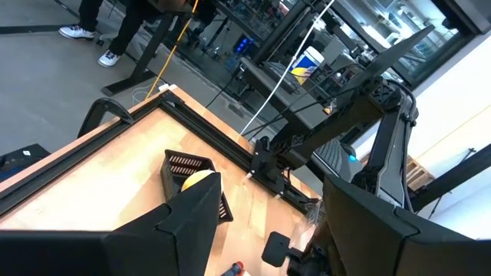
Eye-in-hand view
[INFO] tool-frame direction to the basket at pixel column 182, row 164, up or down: down
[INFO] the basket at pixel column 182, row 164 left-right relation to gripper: left
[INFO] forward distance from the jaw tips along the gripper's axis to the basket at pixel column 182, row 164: 37.7cm
